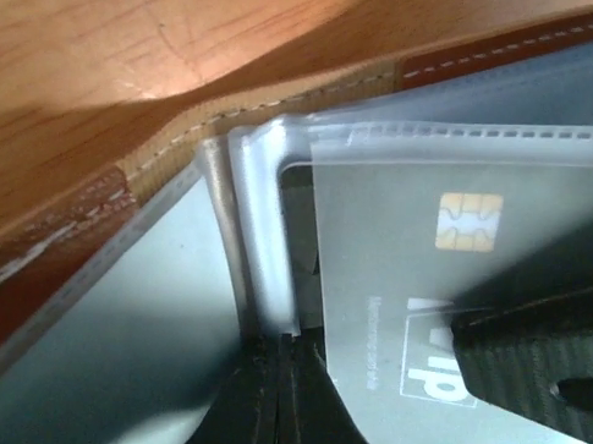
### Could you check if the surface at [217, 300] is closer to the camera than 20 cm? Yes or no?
Yes

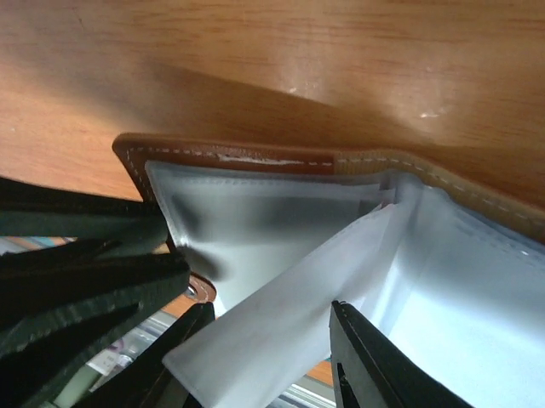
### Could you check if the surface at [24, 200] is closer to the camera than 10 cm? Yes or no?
Yes

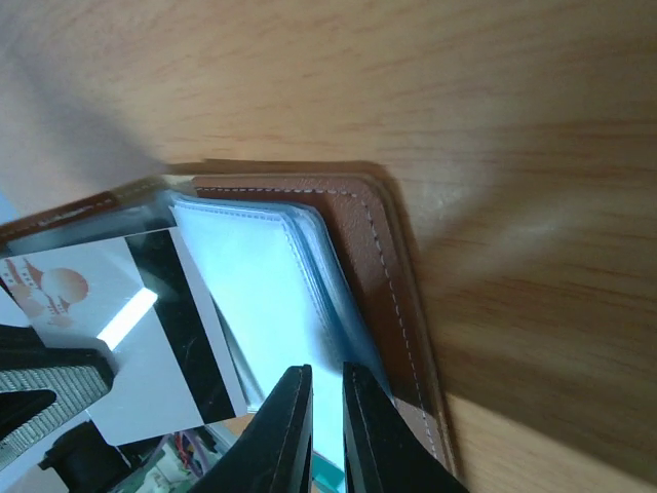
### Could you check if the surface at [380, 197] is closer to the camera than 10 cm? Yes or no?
Yes

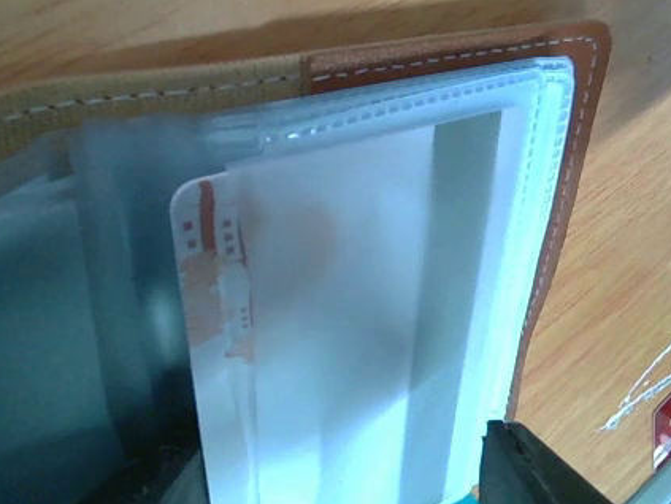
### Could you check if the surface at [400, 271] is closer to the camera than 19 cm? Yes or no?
Yes

